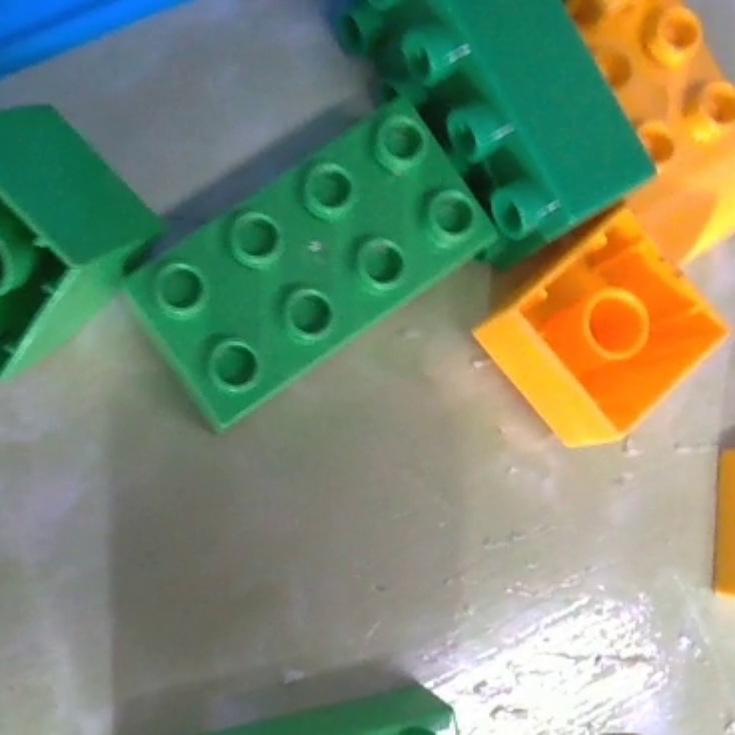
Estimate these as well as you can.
[request] If this photo were mirrored horizontally, would the orange single-stud brick at pixel (608,328) appear to the left or right of the long green studded brick at pixel (346,238)?
[reply] left
[request] Cutting a strip off one side of this photo to lose the long green studded brick at pixel (346,238) but keep the orange single-stud brick at pixel (608,328), which side should I cut, left or right?
[reply] left
